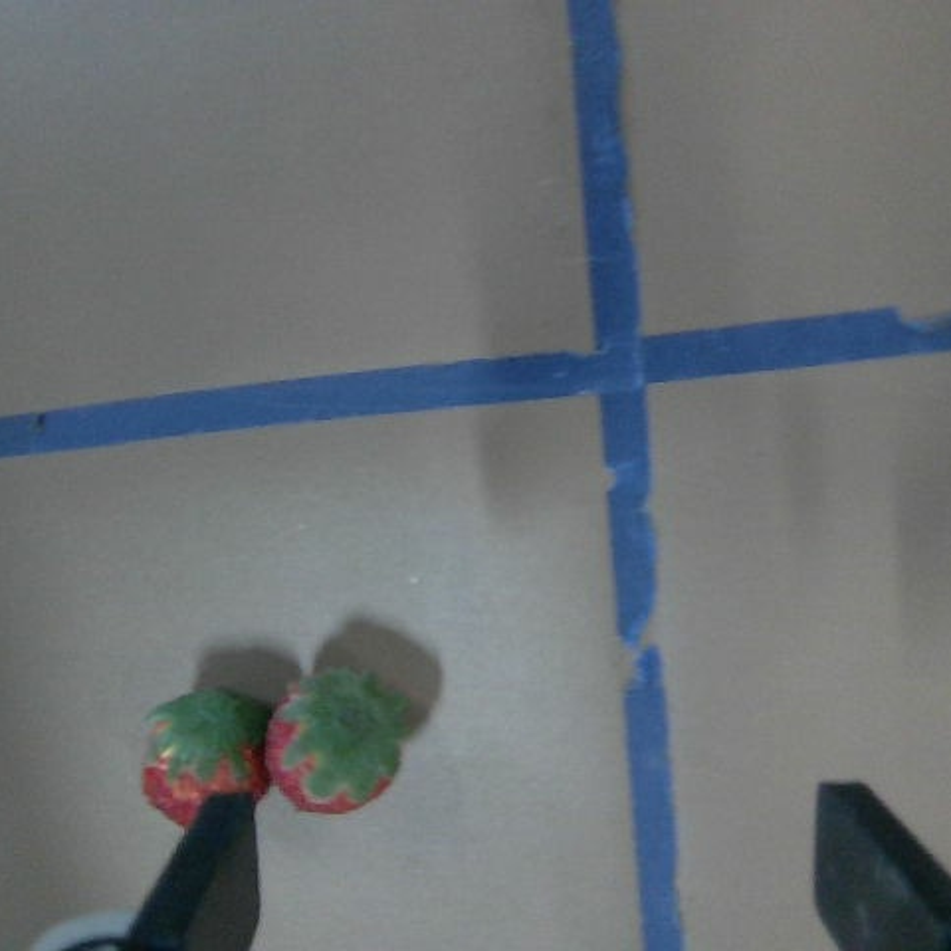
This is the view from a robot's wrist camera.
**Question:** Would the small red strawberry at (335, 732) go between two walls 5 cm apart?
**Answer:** Yep.

